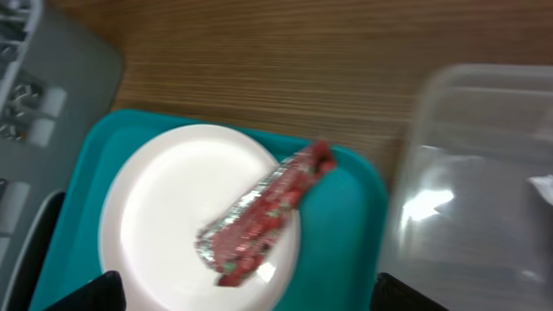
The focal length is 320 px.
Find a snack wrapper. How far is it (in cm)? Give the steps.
Pixel: (236, 239)
Edges: (210, 268), (329, 149)
Span in pixels = √((329 - 210)² + (268 - 149)²) = 168 px
Physical span ≈ 13.1 cm
Depth = focal length · physical span / span in pixels = 320 · 13.1 / 168 = 25.0 cm
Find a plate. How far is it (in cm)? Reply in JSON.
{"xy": [193, 169], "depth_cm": 30.1}
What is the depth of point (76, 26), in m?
0.302
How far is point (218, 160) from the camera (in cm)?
29.4
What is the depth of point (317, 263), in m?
0.254
